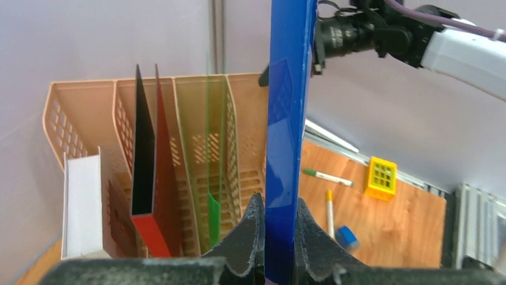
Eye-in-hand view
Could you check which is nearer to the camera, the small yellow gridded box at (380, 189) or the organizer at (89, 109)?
the organizer

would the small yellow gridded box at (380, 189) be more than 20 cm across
no

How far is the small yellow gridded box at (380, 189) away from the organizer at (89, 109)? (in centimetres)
~58.7 cm

